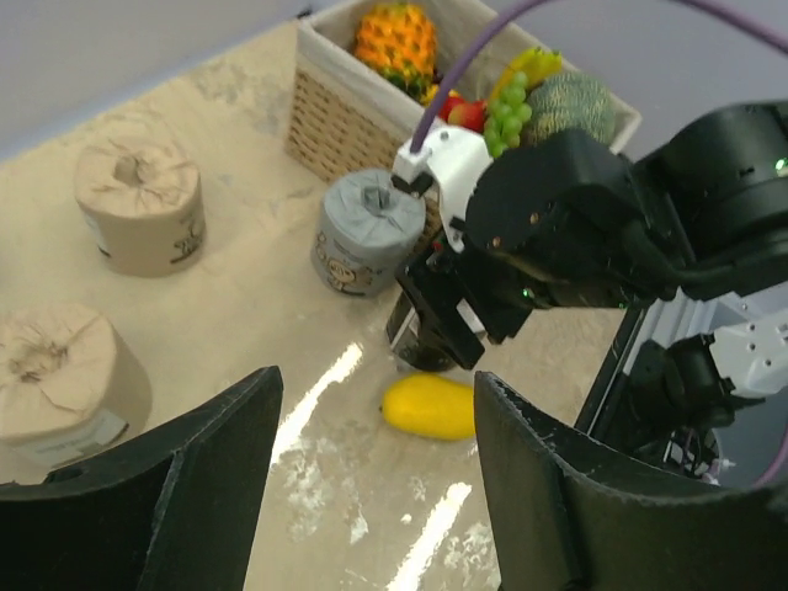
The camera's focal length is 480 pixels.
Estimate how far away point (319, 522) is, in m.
0.442
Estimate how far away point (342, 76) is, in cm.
50.1
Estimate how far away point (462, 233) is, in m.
0.322
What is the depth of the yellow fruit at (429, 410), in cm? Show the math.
Actual span ~ 6.0 cm
Opposite edges: (425, 436), (435, 375)
Span in the image = sqrt((435 - 425)**2 + (436 - 375)**2) = 62 px
Depth = focal length * actual span / span in the image = 480 * 6.0 / 62 = 46.5 cm
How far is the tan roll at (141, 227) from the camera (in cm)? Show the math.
Actual span ~ 13.8 cm
Opposite edges: (132, 139), (147, 276)
Span in the image = sqrt((147 - 132)**2 + (276 - 139)**2) = 138 px
Depth = focal length * actual span / span in the image = 480 * 13.8 / 138 = 48.0 cm
